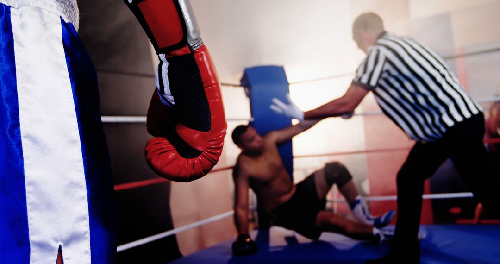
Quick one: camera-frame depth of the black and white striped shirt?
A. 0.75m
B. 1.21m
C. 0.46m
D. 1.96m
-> D.
